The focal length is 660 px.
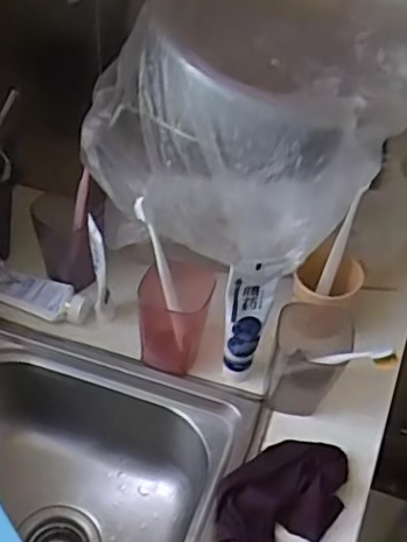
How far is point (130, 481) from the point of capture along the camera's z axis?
0.81 meters

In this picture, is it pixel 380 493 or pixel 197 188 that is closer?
pixel 197 188

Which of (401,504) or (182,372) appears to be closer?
(182,372)

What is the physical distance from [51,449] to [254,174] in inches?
16.08

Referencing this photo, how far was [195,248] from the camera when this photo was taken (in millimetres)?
771

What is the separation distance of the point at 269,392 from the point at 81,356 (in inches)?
8.67

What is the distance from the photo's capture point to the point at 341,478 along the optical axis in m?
0.66

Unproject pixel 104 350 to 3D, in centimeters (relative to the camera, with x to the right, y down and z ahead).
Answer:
(-11.7, 9.4, 77.3)

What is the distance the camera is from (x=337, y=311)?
30.07 inches

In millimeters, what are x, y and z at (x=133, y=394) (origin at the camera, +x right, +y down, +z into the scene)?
(-79, 142, 744)

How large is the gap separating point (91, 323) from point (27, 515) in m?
0.27

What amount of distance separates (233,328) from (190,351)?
0.268 ft

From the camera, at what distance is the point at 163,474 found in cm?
78.6

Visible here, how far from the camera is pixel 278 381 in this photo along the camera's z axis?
75.1 cm

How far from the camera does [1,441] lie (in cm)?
79.8

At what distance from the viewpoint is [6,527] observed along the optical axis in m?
0.61

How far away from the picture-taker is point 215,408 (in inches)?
28.50

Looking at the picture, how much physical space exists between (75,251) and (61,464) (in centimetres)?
27.4

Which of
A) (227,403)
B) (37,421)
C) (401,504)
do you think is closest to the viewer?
(227,403)

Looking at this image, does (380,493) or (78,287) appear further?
(380,493)

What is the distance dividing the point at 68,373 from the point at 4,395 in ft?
0.32

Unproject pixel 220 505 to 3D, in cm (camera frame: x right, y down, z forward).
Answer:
(1.9, 22.5, 61.5)

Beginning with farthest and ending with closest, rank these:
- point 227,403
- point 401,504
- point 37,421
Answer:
point 401,504 > point 37,421 > point 227,403
